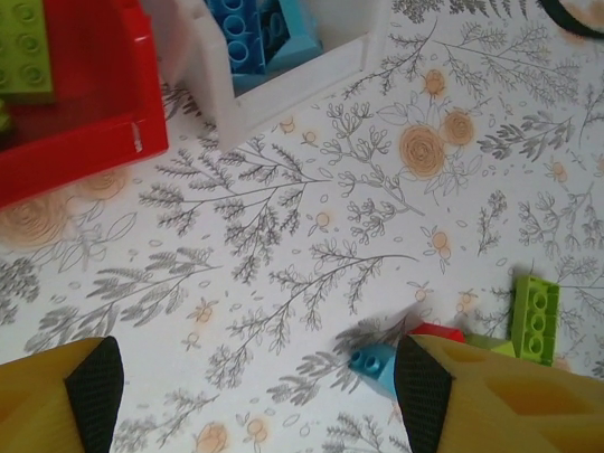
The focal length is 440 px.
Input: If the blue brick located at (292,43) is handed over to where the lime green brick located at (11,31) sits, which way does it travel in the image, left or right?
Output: left
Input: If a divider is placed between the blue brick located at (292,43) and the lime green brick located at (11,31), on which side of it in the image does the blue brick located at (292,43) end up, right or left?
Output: right
